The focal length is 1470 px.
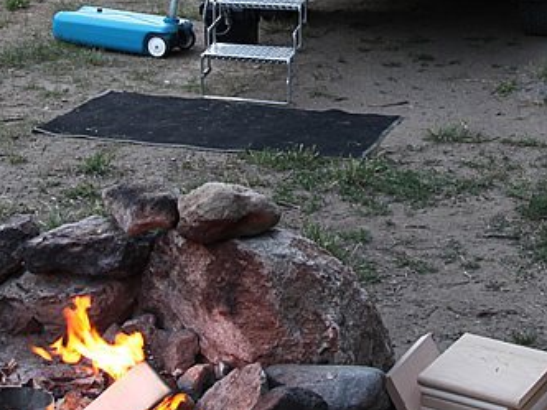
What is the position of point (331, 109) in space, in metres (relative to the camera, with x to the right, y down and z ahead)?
(0.32, -0.52, 8.10)

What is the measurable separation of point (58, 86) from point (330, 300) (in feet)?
15.1

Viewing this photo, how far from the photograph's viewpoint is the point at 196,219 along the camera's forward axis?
414cm

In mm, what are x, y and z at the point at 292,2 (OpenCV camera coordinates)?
(107, -1169, 8566)

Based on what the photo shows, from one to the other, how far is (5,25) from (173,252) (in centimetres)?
606

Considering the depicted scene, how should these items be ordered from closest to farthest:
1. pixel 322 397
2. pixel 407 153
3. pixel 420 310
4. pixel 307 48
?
pixel 322 397, pixel 420 310, pixel 407 153, pixel 307 48

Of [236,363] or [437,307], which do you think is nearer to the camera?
[236,363]

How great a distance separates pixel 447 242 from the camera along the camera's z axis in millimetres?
5995

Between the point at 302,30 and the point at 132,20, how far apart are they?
1.13 meters

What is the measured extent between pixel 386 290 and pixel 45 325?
4.99ft

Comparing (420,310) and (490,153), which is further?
(490,153)

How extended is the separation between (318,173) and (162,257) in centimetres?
252

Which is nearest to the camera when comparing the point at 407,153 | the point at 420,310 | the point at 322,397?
the point at 322,397

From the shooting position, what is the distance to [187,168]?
273 inches

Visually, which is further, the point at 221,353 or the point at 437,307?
the point at 437,307

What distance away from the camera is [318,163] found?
697 cm

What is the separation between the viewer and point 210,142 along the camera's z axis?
7356mm

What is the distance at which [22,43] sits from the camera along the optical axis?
31.0 feet

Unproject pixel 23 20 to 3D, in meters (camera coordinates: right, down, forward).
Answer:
(-1.73, -1.28, 10.19)

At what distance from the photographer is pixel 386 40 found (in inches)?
389

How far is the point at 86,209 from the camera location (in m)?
6.29

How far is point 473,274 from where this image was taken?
566cm

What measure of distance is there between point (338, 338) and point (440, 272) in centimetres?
156
